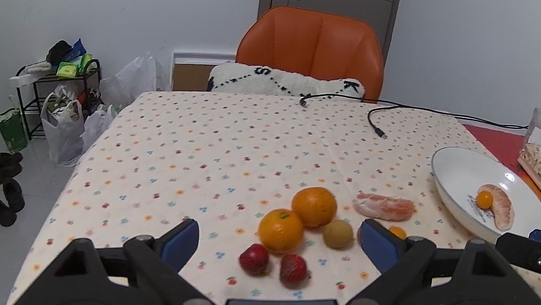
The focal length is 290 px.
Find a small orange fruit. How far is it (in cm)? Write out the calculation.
Position in the image: (314, 206)
Edges: (310, 187), (318, 226)
Size in the image = √((318 − 310)² + (226 − 187)²) = 40 px
Physical size ≈ 3.6 cm
Depth = focal length × physical size ÷ size in the image = 290 × 3.6 ÷ 40 = 26.1 cm
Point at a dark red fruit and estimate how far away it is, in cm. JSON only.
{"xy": [255, 258], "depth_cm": 21.2}
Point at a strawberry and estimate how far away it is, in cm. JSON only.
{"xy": [293, 268], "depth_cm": 20.5}
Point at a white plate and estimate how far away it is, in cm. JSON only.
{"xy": [459, 169], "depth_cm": 37.5}
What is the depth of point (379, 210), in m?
0.287
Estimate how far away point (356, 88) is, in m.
0.828
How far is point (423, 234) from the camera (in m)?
0.279
